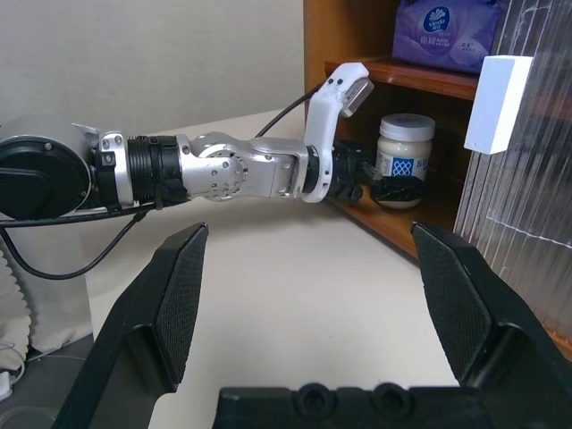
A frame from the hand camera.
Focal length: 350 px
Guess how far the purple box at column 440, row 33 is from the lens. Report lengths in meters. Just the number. 0.293
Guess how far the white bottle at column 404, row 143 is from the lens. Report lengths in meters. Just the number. 0.343
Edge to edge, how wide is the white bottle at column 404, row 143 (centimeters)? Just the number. 5.3
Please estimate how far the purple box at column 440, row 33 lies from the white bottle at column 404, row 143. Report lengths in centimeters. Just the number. 9.8
